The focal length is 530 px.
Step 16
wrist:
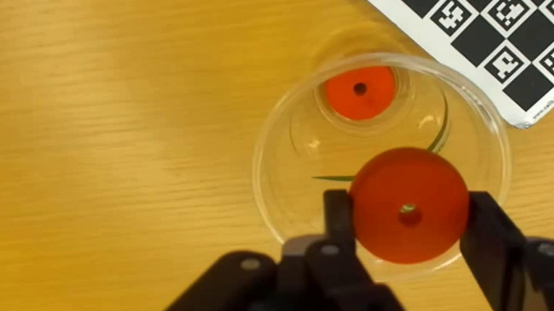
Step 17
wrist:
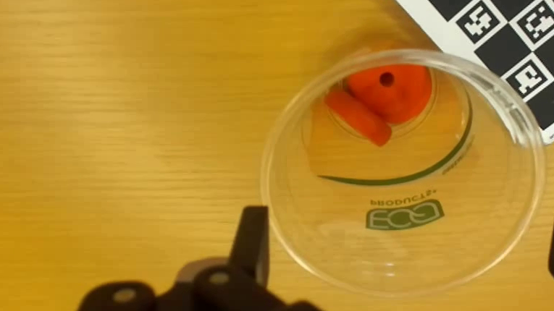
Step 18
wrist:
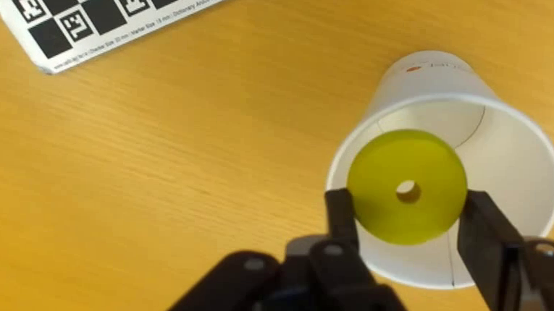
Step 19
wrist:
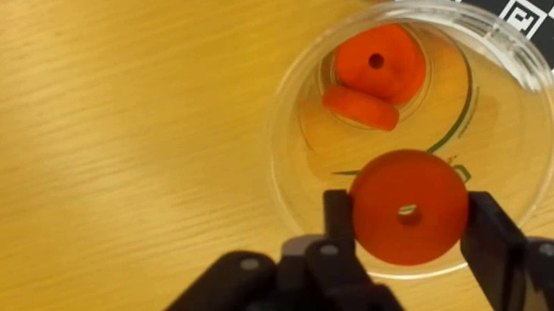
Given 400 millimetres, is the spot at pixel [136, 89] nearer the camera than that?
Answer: yes
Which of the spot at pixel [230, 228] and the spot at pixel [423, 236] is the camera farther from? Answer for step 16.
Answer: the spot at pixel [230, 228]
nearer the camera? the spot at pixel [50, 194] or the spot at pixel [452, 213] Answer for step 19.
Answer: the spot at pixel [452, 213]
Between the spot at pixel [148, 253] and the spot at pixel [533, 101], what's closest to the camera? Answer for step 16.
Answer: the spot at pixel [533, 101]
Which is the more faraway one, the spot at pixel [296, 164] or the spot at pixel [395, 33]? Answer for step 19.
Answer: the spot at pixel [296, 164]
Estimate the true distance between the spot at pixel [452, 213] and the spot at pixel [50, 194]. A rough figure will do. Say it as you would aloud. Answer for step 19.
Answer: two hundred thirty-three millimetres
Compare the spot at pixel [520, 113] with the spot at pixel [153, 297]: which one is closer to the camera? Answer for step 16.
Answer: the spot at pixel [520, 113]
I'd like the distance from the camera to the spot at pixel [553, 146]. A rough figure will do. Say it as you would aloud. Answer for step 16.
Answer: two hundred ninety-seven millimetres
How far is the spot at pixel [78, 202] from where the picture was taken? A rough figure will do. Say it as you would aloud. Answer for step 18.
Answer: three hundred eighty-eight millimetres
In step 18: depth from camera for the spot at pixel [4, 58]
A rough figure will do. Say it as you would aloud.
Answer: three hundred forty-five millimetres
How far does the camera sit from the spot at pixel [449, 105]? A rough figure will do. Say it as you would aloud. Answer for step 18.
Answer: two hundred eighty-one millimetres
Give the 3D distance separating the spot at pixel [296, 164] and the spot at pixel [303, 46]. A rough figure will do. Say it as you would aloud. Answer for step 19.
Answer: sixty-four millimetres
